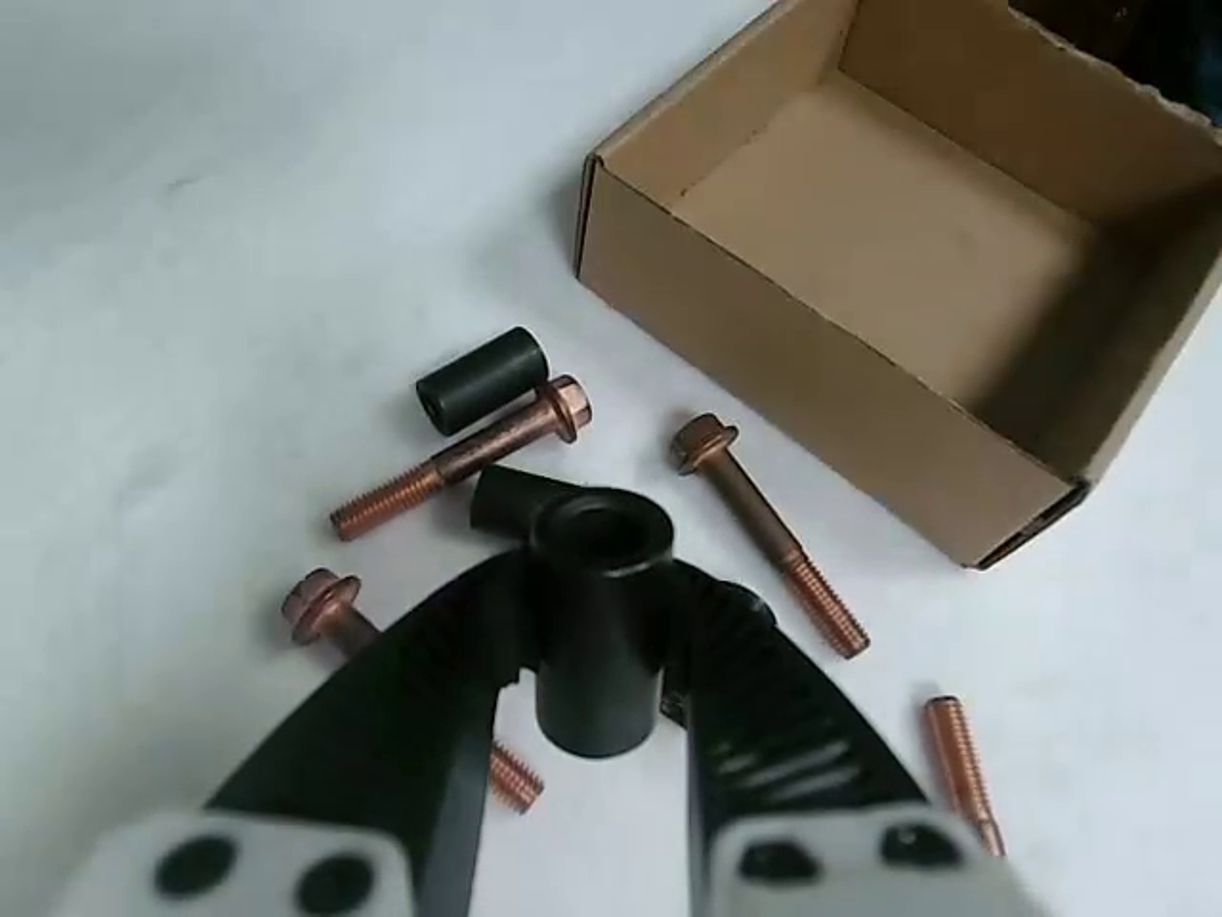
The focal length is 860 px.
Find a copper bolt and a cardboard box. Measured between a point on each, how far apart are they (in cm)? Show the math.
Copper bolt: pixel (701, 444), depth ≈ 23.3 cm
Cardboard box: pixel (905, 218), depth ≈ 31.1 cm
Offset in the image plane ≈ 11.5 cm
Depth offset = 31.1 − 23.3 = 7.8 cm
Distance = √(offset in the image plane² + depth offset²) = √(11.5² + 7.8²) = 13.9 cm
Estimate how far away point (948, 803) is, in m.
0.211
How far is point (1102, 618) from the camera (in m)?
0.241
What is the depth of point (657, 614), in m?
0.124
